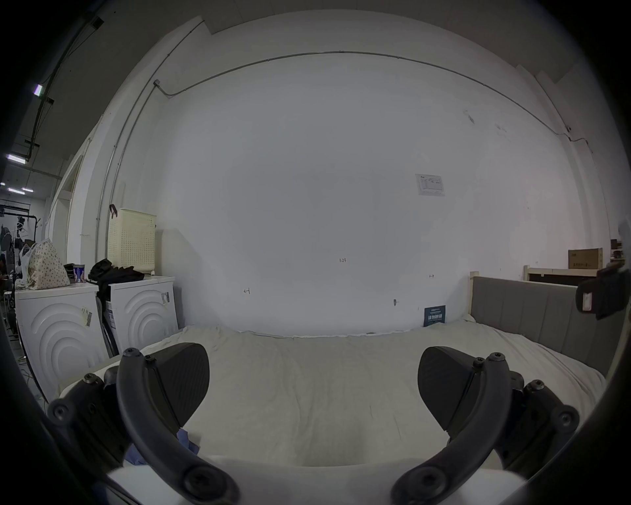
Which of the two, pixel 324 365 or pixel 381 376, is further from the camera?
pixel 324 365

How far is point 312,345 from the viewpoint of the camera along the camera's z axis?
937 millimetres

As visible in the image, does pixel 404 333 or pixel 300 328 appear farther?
pixel 300 328

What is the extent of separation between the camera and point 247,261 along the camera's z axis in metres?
1.209

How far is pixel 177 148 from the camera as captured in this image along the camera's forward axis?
1313 mm

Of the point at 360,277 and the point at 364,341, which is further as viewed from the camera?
the point at 360,277

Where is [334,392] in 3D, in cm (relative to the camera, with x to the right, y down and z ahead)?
(6.3, 47.5, 52.7)

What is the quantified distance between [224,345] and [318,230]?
0.878 metres

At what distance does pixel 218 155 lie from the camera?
1.256 m

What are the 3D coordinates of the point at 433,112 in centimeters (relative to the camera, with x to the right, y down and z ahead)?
(104.4, -125.2, 112.2)

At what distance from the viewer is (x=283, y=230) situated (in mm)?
1194

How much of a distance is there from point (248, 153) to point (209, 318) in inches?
50.61

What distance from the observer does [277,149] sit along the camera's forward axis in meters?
1.211

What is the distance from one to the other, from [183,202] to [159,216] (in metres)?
0.336

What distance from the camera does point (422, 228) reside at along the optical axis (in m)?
1.125

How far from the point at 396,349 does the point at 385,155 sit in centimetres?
123.5

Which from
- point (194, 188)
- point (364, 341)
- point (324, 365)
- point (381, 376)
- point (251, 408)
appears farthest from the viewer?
point (194, 188)

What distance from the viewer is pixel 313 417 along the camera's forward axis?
40.6 centimetres

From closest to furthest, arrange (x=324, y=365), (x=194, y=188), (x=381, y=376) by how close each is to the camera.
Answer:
(x=381, y=376) → (x=324, y=365) → (x=194, y=188)

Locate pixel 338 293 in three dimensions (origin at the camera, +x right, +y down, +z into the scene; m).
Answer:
(0.146, 0.250, 1.151)

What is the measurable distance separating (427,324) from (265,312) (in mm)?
1111

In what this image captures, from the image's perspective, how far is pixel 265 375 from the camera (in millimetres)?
626

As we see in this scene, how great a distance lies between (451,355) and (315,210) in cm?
116.7
